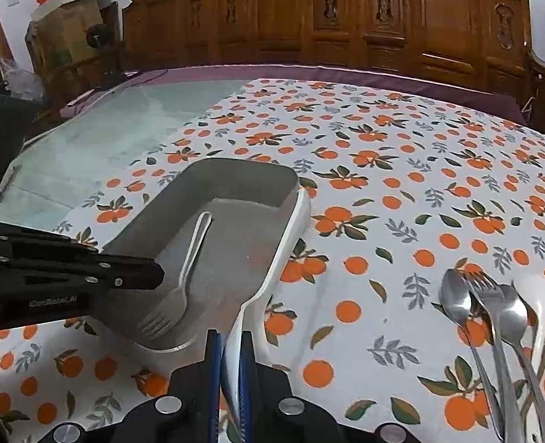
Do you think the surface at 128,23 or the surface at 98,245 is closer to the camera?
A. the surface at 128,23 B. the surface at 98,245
B. the surface at 98,245

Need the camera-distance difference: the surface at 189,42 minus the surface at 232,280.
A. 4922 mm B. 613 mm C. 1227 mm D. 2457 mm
C. 1227 mm

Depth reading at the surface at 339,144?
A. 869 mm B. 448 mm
B. 448 mm

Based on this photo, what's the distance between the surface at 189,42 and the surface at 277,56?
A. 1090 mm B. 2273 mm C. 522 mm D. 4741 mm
C. 522 mm

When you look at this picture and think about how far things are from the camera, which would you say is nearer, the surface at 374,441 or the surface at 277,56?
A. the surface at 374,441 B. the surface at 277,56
A. the surface at 374,441

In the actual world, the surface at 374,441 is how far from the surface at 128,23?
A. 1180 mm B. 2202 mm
B. 2202 mm

